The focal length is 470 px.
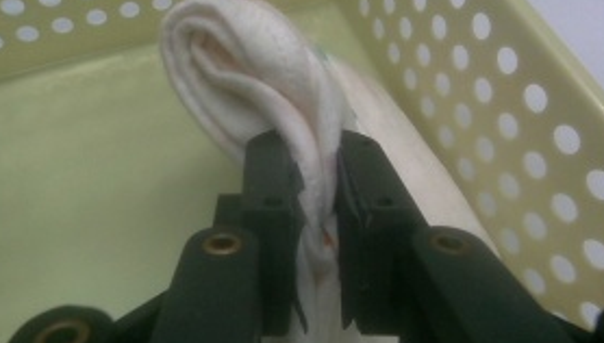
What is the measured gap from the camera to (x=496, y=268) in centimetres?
7.0

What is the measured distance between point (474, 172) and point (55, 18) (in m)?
0.182

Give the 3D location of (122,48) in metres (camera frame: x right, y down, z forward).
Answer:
(-0.086, -0.059, 0.215)

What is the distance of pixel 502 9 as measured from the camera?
0.147 metres

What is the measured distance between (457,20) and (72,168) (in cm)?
16.1

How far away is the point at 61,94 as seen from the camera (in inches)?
8.01

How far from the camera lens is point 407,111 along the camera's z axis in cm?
21.0

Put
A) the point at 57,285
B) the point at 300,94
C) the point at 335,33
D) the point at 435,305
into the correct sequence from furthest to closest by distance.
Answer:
the point at 335,33 → the point at 57,285 → the point at 300,94 → the point at 435,305

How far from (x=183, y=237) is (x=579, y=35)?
0.228 meters

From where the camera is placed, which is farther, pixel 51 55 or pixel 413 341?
pixel 51 55

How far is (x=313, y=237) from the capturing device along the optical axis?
94mm

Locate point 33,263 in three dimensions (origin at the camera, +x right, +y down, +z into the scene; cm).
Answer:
(-10.2, 3.5, 17.3)

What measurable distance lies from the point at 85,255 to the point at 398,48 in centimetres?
15.3

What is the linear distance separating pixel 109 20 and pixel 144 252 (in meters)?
0.105

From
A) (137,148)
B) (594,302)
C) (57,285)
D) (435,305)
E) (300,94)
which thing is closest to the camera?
(435,305)

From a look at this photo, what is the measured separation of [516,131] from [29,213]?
181 mm

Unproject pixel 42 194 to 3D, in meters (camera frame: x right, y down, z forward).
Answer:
(-0.106, 0.009, 0.184)

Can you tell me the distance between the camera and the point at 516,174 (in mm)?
163

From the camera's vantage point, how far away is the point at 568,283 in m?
0.156

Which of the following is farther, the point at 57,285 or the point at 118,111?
the point at 118,111

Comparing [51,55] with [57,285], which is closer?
[57,285]

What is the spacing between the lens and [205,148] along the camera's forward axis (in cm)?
20.2

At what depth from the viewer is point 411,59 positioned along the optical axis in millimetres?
198
